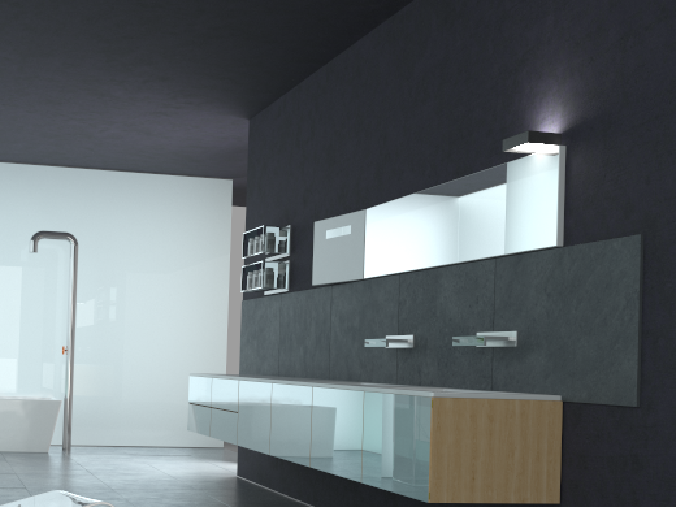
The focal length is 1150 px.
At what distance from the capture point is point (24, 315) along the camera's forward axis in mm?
15095

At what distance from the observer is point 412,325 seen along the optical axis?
312 inches

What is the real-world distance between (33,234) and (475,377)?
31.6 ft

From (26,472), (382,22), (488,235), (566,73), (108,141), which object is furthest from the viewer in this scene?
(108,141)

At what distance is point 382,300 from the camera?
8456mm

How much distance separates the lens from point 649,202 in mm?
5529

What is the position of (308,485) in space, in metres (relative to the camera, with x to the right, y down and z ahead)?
(-0.25, 1.99, 9.80)

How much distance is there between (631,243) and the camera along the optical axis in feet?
18.4

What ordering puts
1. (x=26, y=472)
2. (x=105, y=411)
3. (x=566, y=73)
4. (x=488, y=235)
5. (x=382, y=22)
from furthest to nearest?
(x=105, y=411), (x=26, y=472), (x=382, y=22), (x=488, y=235), (x=566, y=73)

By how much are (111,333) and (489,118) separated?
31.0 ft

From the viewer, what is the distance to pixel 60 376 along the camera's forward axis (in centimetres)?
1520

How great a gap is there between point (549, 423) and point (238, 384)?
12.4 feet

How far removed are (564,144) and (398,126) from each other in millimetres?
2332

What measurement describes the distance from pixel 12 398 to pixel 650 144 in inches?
434

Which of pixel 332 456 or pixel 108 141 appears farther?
pixel 108 141

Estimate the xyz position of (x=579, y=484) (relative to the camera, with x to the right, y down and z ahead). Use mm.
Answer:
(1209, 1165, 5886)

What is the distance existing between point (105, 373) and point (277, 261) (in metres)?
5.62

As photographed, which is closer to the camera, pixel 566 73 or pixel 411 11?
pixel 566 73

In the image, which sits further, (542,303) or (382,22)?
(382,22)

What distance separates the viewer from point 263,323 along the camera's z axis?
1135 cm

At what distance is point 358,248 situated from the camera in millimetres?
8921

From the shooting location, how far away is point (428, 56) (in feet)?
26.4

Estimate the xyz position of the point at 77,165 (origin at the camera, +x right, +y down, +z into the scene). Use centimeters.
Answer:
(-352, -119, 1542)
